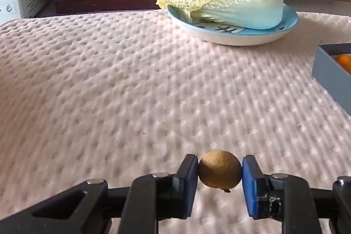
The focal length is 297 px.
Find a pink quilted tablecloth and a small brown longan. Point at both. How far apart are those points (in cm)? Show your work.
Pink quilted tablecloth: at (103, 90), depth ≈ 30.2 cm
Small brown longan: at (219, 170), depth ≈ 14.1 cm
Offset in the image plane ≈ 13.2 cm
Depth offset = 30.2 - 14.1 = 16.1 cm
Straight-line distance = sqrt(offset in the image plane^2 + depth offset^2) = sqrt(13.2^2 + 16.1^2) = 20.8 cm
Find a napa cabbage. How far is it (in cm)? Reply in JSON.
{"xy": [221, 1], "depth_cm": 40.8}
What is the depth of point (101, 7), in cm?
165.0
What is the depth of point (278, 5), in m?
0.41
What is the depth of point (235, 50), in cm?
40.0
